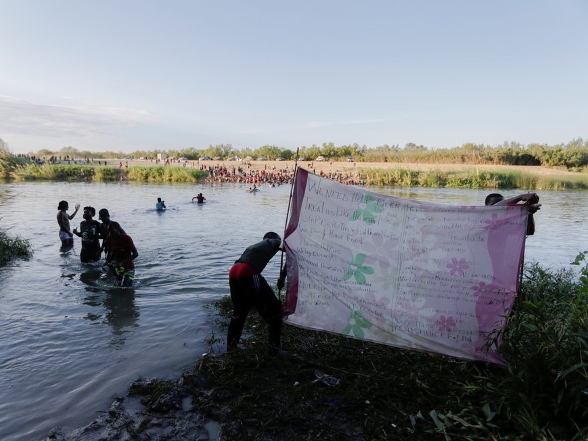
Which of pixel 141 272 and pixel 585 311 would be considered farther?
pixel 141 272

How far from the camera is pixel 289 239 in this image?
4.64 metres

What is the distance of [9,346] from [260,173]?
47076 mm

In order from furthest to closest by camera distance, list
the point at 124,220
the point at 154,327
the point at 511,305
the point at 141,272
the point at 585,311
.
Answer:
the point at 124,220, the point at 141,272, the point at 154,327, the point at 511,305, the point at 585,311

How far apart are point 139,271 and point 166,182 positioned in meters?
37.5

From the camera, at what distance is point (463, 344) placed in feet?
13.5

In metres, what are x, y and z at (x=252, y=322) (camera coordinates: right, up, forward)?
(-0.68, -1.65, 5.87)

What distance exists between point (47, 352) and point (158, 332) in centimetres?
155

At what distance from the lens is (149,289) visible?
318 inches

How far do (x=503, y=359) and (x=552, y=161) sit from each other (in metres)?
63.5

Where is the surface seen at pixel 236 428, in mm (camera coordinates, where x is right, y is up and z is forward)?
(-542, -1952, 3424)

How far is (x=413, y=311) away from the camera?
168 inches

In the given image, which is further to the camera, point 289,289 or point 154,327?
point 154,327

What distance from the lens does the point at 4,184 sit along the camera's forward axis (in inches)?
1400

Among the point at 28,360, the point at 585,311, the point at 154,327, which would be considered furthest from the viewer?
the point at 154,327

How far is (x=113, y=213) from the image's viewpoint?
2037 cm

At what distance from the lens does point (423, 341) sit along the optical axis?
13.7 ft

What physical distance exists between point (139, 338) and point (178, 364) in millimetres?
1217

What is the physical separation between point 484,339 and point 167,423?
11.2 ft

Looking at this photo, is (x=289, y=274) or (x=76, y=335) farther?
(x=76, y=335)

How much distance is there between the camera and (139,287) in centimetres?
820

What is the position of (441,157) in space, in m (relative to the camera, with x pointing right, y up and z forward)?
(24.54, 10.55, 61.79)

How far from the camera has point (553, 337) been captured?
332 cm
